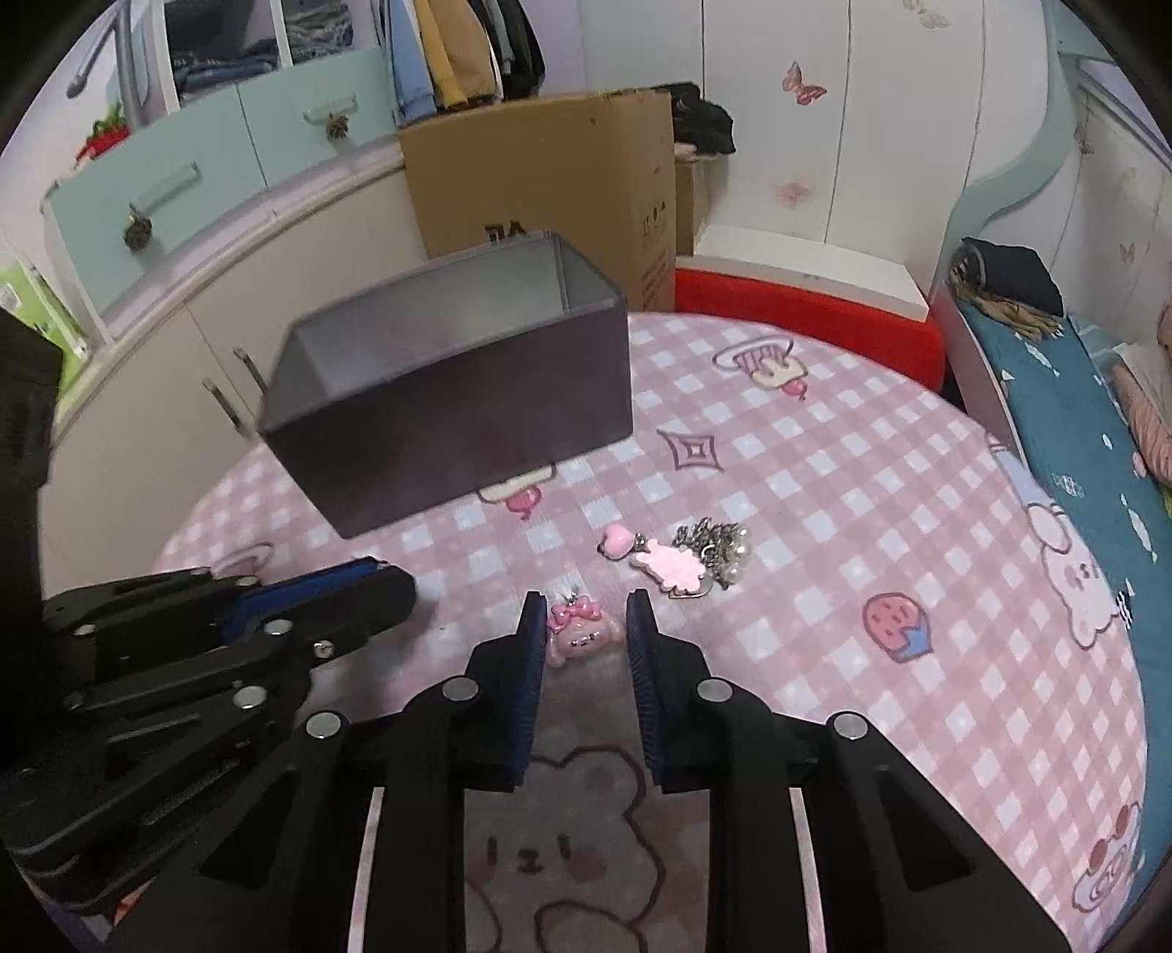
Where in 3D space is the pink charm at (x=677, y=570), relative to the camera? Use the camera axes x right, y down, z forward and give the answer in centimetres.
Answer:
(3.1, 2.8, 15.5)
